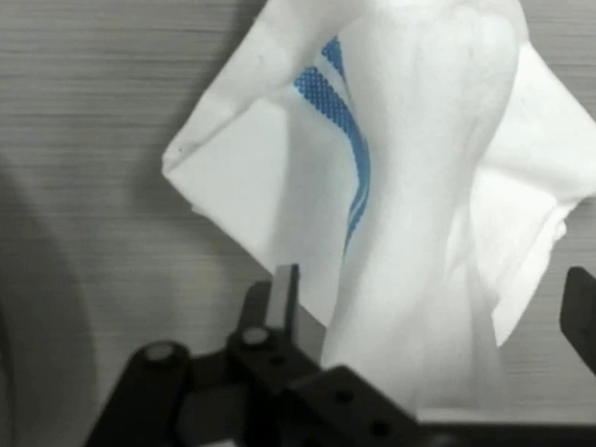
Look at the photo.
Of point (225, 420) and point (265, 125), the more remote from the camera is point (265, 125).
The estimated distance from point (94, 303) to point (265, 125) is 11.9 cm.
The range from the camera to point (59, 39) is 21.5 cm.
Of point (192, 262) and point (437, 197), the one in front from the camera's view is point (437, 197).
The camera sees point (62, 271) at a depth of 24.6 cm.
